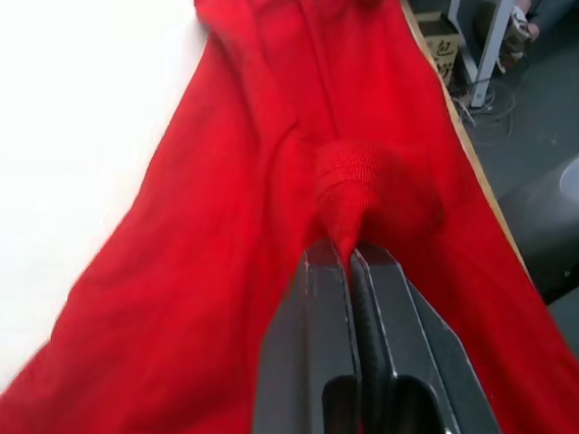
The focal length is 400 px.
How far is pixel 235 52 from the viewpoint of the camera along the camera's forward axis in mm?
245

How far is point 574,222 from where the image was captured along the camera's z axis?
0.349m

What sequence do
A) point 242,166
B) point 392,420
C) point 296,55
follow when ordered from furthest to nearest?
point 296,55 → point 242,166 → point 392,420

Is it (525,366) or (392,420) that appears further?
(525,366)

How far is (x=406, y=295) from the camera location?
0.069 metres

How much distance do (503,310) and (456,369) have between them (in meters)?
0.093

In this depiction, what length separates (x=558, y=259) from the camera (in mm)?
373

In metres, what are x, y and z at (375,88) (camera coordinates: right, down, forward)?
(0.052, -0.079, 0.242)

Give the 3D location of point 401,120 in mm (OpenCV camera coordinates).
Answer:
(61, -53, 217)

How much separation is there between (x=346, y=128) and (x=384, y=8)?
5.90 inches

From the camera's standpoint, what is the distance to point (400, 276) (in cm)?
7.3

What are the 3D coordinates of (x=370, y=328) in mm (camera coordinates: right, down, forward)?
(13, 19, 66)

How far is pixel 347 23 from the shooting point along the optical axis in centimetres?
28.9

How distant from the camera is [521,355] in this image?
0.129 meters

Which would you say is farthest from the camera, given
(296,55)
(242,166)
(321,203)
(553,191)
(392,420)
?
(553,191)

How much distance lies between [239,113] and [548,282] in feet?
1.179

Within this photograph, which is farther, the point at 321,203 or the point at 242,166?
the point at 242,166

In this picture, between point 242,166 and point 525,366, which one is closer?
point 525,366

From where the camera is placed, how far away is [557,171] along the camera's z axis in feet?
1.228

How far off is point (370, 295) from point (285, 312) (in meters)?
0.015

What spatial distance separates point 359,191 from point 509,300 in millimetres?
89

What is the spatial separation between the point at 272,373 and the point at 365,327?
0.058ft

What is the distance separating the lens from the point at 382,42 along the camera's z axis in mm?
277
